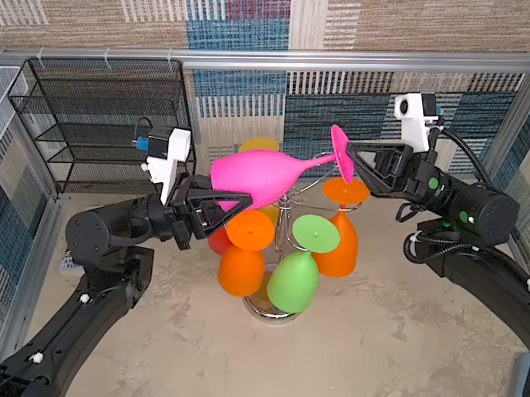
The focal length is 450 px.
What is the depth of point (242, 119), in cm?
113.1
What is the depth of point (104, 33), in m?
0.94
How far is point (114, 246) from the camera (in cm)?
54.5
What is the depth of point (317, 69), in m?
1.03
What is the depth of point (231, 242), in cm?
68.0
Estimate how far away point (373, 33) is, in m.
0.96
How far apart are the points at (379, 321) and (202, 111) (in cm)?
64.2
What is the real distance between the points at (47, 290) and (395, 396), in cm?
78.0
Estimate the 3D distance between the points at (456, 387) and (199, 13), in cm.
89.9
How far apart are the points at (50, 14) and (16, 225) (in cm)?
49.4
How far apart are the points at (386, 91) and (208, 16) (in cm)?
45.2
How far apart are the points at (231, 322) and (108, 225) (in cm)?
50.2
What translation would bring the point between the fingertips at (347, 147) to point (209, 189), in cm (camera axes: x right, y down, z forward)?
-18.0, 5.5, -0.8
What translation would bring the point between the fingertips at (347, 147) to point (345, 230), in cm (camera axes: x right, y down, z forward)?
3.9, 11.0, 20.1
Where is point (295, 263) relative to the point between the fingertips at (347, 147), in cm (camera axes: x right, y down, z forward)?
-5.4, 16.6, 15.9
